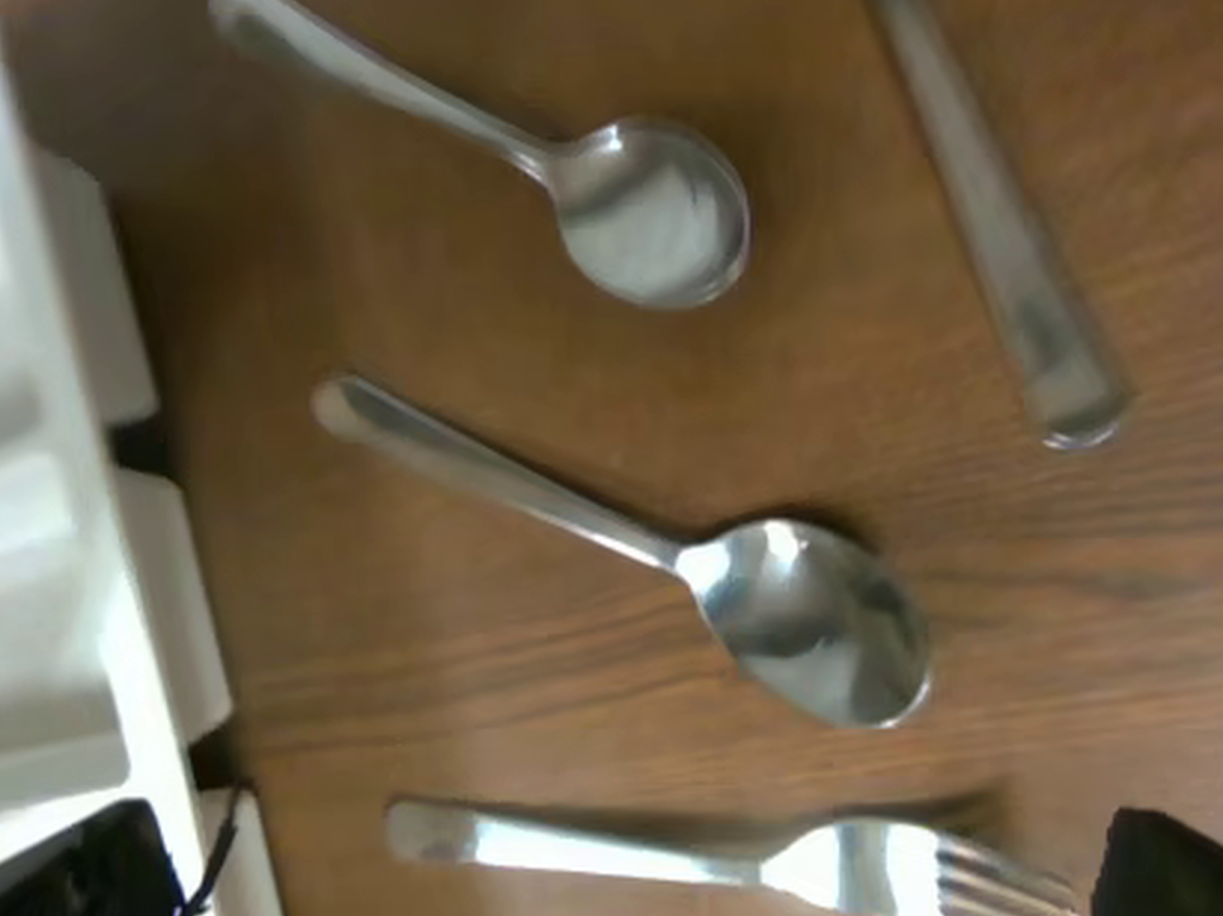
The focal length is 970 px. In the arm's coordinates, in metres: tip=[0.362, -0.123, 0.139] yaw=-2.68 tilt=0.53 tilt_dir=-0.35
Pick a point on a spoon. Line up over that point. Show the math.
Spoon: pixel (816, 623)
Going straight down, the gripper lands at: (868, 613)
Error right in the image ≈ -0.013 m
Error up in the image ≈ -0.003 m
Image right, in the arm's axes = (cos(yaw), sin(yaw)) = (cos(-2.68), sin(-2.68)) = (-0.895, -0.445)
Image up, in the arm's axes = (-sin(yaw), cos(yaw)) = (0.445, -0.895)
Move = error right · image right + error up · image up = -0.013 · (-0.895, -0.445) + (-0.003) · (0.445, -0.895) = (0.010, 0.008) m
Target = tip + move = (0.362, -0.123) + (0.010, 0.008) = (0.372, -0.115) m
Length of the move = √(0.010² + 0.008²) = 0.013 m
Lined up already (within 0.02 m)? 0.013 < 0.02, so yes
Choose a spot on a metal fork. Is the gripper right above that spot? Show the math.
Metal fork: pixel (876, 869)
Going straight down, the gripper lands at: (868, 613)
Error right in the image ≈ 0.003 m
Error up in the image ≈ -0.062 m
Image right, in the arm's axes = (cos(yaw), sin(yaw)) = (cos(-2.68), sin(-2.68)) = (-0.895, -0.445)
Image up, in the arm's axes = (-sin(yaw), cos(yaw)) = (0.445, -0.895)
Move = error right · image right + error up · image up = 0.003 · (-0.895, -0.445) + (-0.062) · (0.445, -0.895) = (-0.030, 0.054) m
Target = tip + move = (0.362, -0.123) + (-0.030, 0.054) = (0.332, -0.069) m
Length of the move = √((-0.030)² + 0.054²) = 0.062 m
Lined up (within 0.02 m)? 0.062 ≥ 0.02, so no
